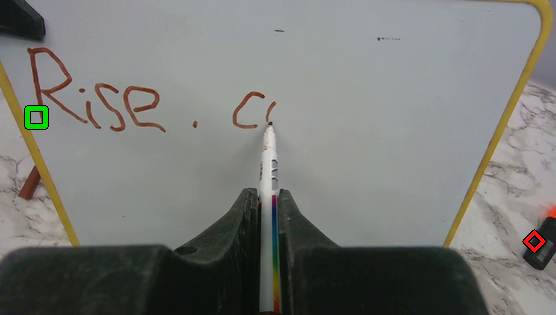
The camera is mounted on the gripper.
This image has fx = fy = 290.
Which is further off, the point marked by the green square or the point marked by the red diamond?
the point marked by the red diamond

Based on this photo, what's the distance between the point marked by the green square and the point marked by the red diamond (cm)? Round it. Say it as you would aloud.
fifty-four centimetres

